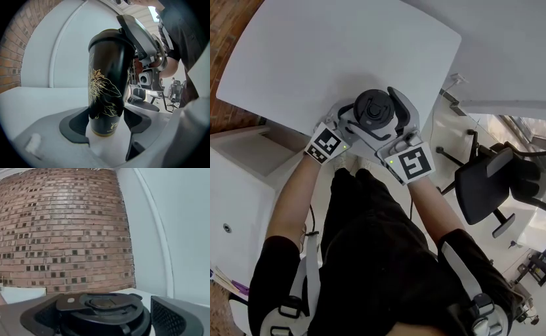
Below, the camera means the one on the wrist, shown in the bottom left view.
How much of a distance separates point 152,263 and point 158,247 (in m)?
0.141

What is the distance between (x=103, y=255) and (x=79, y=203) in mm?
610

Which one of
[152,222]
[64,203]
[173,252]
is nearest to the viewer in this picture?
[173,252]

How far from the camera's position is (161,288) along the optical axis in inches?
19.65

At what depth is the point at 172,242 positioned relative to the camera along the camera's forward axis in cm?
43.4

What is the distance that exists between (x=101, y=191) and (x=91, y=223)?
19.02 inches

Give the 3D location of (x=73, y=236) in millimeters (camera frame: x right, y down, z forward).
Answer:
(-286, -143, 738)

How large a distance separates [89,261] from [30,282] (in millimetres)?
560

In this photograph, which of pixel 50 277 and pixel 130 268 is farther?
pixel 130 268

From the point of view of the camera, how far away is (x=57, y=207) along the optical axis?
2.456ft

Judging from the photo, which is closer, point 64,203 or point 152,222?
point 152,222

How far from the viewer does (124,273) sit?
2.606 feet

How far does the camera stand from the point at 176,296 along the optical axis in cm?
38.2

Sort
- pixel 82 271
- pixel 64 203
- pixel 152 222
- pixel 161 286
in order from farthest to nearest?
pixel 64 203 > pixel 82 271 > pixel 152 222 > pixel 161 286

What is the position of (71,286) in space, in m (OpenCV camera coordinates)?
(-0.282, 0.291, 0.656)

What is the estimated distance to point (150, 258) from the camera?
62.1cm

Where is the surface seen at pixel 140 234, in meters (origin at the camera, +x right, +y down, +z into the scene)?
(0.317, -0.159, 0.732)

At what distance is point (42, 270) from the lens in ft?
2.030

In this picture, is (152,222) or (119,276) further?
(119,276)

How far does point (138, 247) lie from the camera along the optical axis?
75.3 cm

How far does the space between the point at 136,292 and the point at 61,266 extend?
0.654 metres

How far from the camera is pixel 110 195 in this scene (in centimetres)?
93.3

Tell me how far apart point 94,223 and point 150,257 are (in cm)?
59.5
